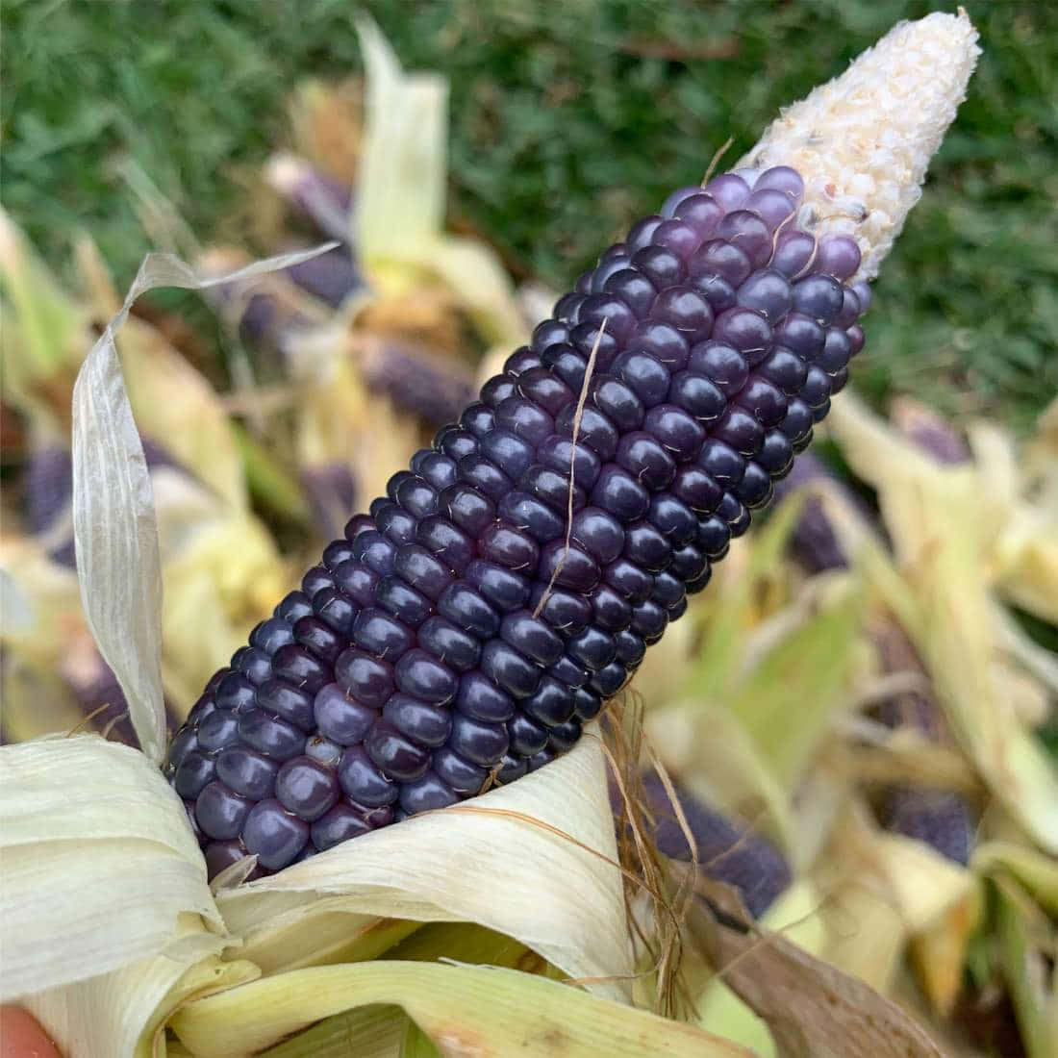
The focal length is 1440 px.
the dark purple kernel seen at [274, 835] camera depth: 16.9 centimetres.
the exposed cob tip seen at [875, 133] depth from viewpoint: 17.0 centimetres.
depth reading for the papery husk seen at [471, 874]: 16.4 centimetres.
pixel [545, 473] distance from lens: 16.7 centimetres.
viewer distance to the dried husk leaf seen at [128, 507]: 17.5 centimetres.
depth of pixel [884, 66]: 17.2 centimetres.
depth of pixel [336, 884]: 16.2 centimetres.
